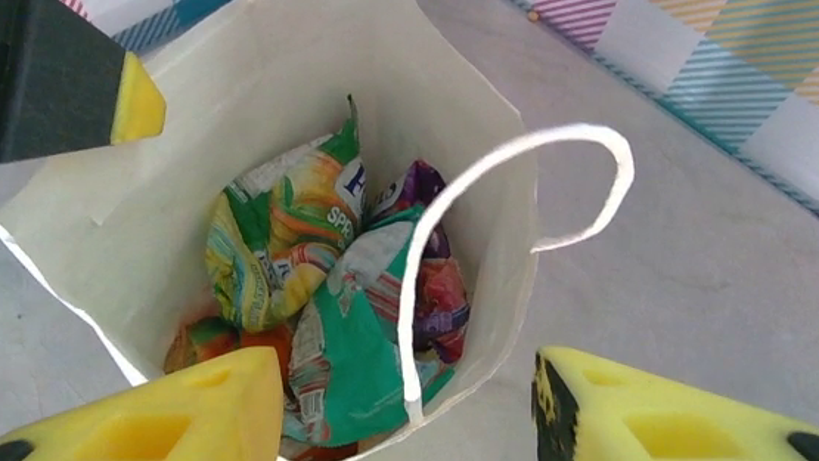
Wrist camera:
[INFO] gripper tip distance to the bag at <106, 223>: 20.7 cm.
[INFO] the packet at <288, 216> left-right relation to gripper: Left.
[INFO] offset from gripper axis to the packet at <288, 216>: Left 6.7 cm, down 11.0 cm.
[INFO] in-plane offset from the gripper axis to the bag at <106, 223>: Left 13.0 cm, down 6.6 cm.
